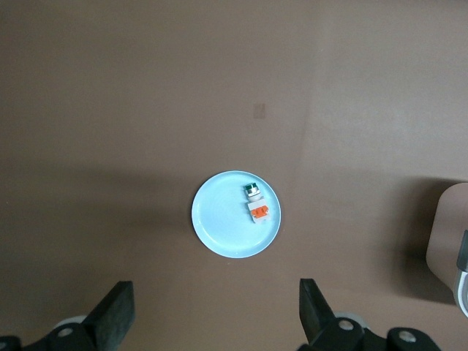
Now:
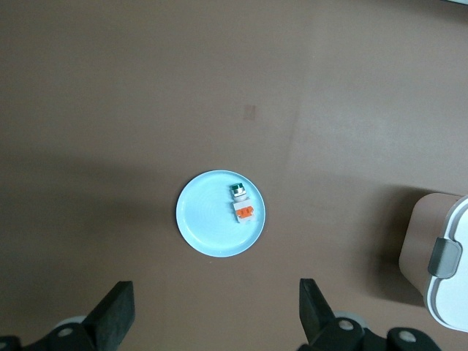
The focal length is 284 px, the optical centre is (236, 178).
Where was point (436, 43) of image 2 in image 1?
[455, 23]
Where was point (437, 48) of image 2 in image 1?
[456, 28]
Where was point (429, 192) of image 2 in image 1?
[456, 182]
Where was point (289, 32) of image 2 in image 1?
[296, 26]
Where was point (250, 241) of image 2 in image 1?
[267, 241]
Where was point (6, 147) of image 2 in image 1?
[30, 160]
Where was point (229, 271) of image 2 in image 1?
[248, 272]
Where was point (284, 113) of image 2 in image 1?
[295, 109]
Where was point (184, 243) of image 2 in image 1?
[202, 245]
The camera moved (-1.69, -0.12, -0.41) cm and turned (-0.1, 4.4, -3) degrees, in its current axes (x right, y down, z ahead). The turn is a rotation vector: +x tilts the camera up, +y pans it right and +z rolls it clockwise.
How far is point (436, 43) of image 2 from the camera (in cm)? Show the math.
Match in image 1: (455, 23)
Lens distortion: small
Without the rotation = (455, 23) rotated by (0.1, -4.4, 3) degrees = (429, 41)
Shift in x = 429 - 436 = -7 px, too small to triangulate
Estimated depth: about 55.7 cm
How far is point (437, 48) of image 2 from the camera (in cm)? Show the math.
Match in image 1: (456, 28)
Lens distortion: small
Without the rotation = (456, 28) rotated by (0.1, -4.4, 3) degrees = (430, 46)
Shift in x = 430 - 437 = -7 px, too small to triangulate
Estimated depth: about 55.8 cm
